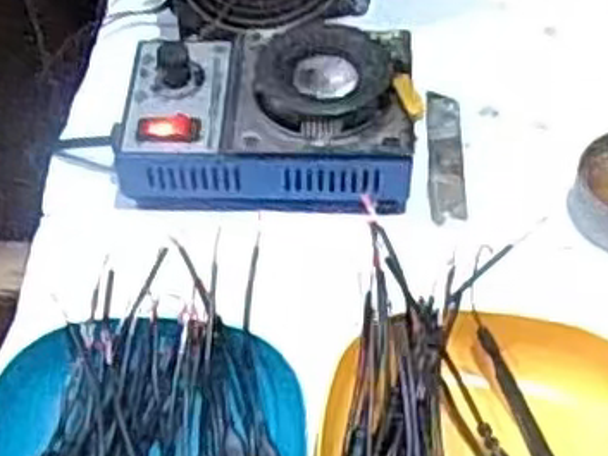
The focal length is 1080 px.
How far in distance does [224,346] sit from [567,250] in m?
0.183

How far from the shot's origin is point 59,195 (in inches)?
22.47

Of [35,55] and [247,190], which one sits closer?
[247,190]

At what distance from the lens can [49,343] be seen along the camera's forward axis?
1.568 ft

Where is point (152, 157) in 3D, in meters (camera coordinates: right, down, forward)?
(-0.076, -0.035, 0.538)

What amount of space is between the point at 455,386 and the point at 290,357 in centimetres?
7.2

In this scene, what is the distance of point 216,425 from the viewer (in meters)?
0.463

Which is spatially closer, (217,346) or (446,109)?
(217,346)

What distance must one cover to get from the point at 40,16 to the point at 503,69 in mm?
439

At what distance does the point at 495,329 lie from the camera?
0.485 m

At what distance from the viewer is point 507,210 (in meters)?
0.556

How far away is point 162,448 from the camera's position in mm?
456

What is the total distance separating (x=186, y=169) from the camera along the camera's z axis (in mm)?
539

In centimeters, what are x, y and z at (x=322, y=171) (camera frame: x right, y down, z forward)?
(0.9, -2.8, 54.0)

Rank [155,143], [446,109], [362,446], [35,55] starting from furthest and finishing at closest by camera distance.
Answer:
[35,55] > [446,109] > [155,143] > [362,446]

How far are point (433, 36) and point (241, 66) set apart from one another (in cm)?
13.7

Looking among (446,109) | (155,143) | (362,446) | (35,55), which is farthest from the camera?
(35,55)

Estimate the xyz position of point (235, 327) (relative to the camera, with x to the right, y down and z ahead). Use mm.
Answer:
(-30, 44, 477)

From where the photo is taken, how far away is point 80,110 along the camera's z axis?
615mm

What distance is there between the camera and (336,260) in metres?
0.483

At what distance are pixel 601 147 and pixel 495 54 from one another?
0.113m

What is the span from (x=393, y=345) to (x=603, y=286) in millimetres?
123

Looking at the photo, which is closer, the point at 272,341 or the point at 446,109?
the point at 272,341
